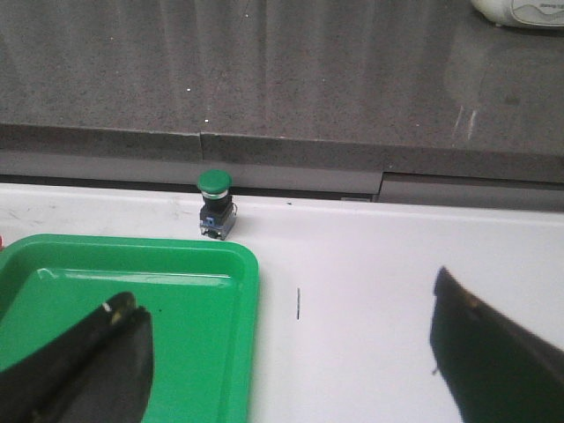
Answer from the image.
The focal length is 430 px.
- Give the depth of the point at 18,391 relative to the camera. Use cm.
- Depth: 7 cm.
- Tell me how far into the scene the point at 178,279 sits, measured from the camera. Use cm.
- I'd estimate 46 cm.
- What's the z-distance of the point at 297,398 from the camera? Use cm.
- 37 cm or so.
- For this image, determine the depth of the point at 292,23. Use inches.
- The camera is 32 in from the point at 292,23.
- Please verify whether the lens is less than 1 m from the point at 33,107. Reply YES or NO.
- YES
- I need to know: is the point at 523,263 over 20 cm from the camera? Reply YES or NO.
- YES
